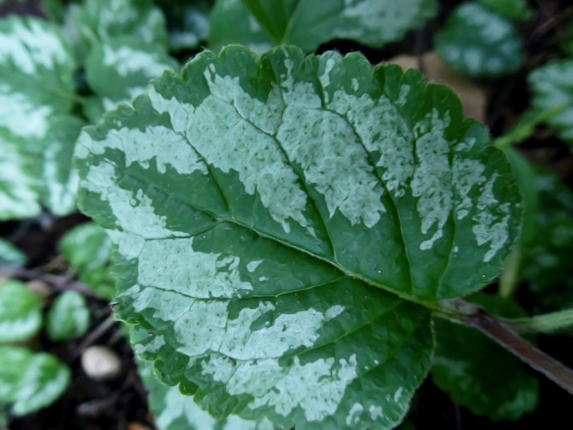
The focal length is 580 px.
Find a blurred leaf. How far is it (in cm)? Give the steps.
Location: (482, 366)
Edges: (439, 318), (514, 418)
Apparent span = √((514 − 439)² + (418 − 318)²) = 125 px
Real span ≈ 2.2 cm
Depth = focal length × real span ÷ apparent span = 580 × 2.2 ÷ 125 = 10.2 cm
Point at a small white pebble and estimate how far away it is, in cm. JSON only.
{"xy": [100, 362], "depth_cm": 13.0}
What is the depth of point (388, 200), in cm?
7.9
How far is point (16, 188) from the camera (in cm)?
14.0
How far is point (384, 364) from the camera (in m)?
0.08
